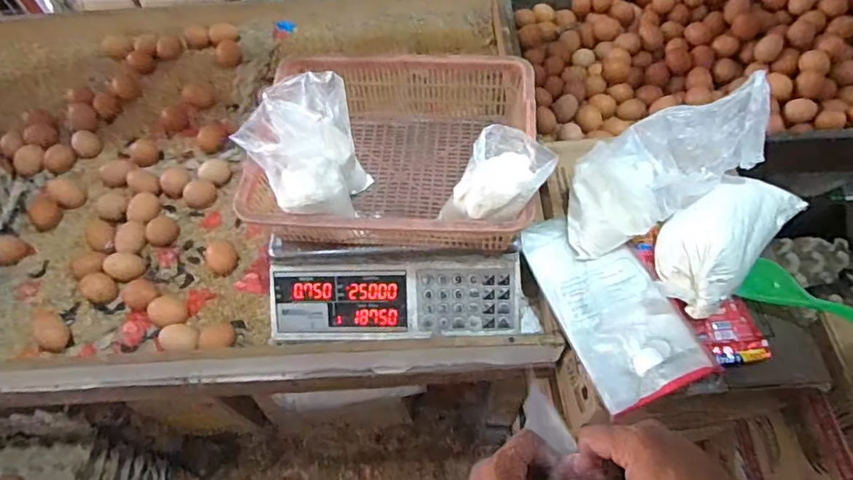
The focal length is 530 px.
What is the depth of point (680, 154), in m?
0.592
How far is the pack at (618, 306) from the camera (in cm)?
64.0
